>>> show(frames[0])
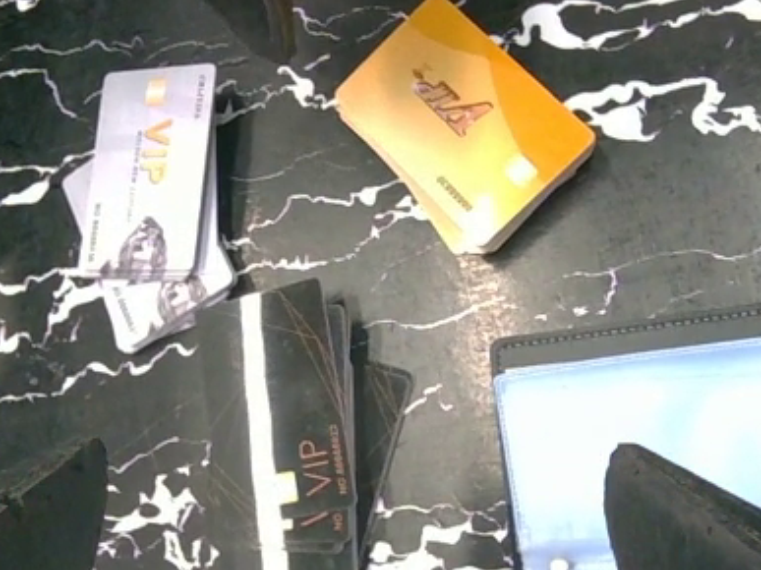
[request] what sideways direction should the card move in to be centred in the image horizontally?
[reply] right
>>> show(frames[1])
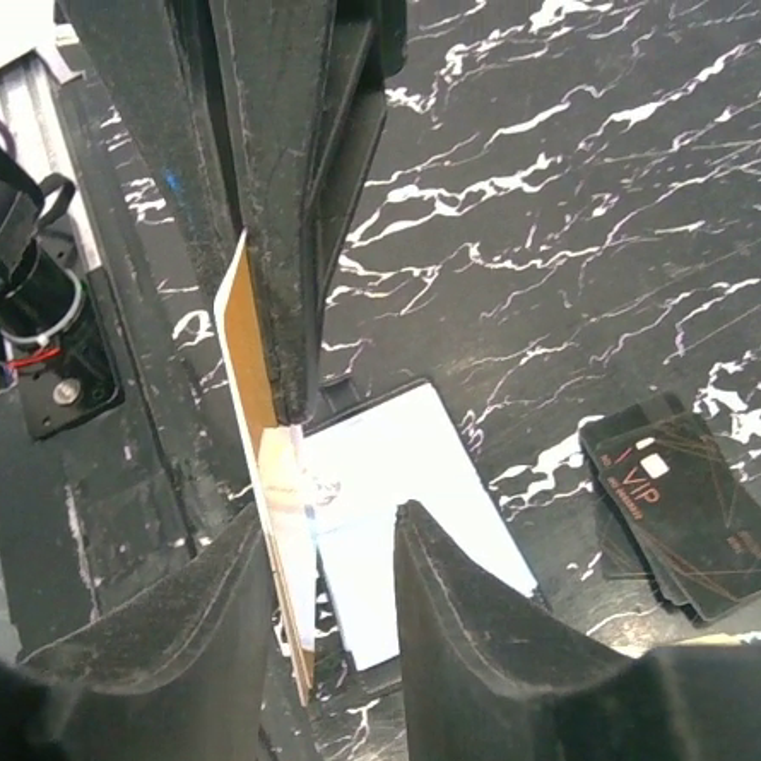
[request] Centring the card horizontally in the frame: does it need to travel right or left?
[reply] left
